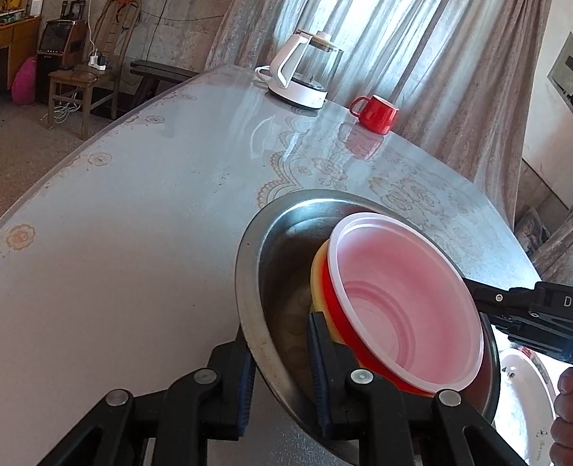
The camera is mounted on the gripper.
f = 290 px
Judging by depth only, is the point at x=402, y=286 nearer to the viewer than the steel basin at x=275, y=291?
no
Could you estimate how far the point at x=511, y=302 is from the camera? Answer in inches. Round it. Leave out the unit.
5
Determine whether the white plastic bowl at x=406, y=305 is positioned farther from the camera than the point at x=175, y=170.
no
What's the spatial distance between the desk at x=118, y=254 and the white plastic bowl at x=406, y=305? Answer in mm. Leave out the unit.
203
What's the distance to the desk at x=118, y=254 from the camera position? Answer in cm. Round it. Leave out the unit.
18
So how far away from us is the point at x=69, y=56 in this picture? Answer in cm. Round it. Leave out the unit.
140
